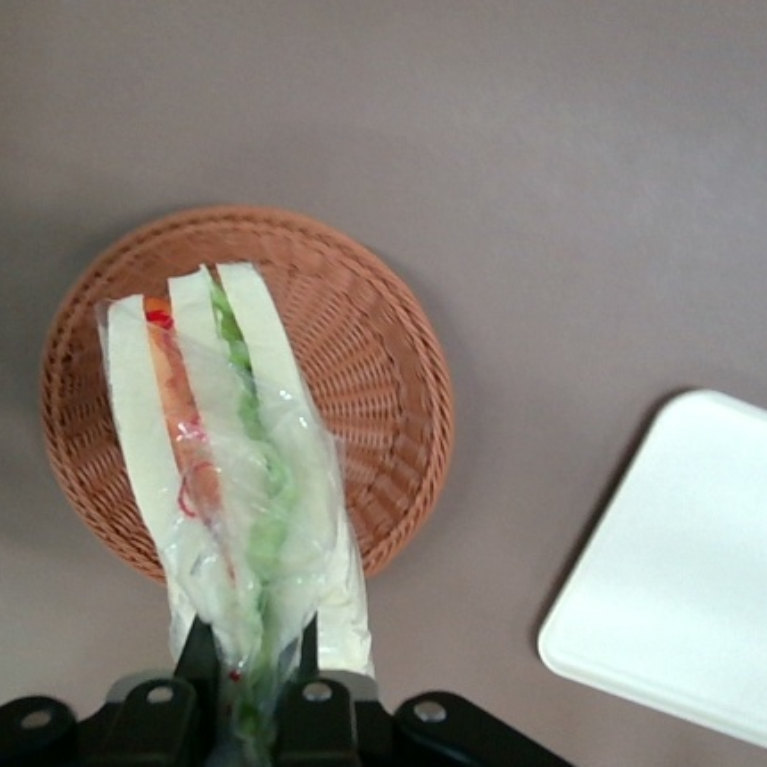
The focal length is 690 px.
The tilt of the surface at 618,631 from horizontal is 1°.
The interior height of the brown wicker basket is 44mm.
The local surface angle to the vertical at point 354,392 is 88°.
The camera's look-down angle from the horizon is 75°.
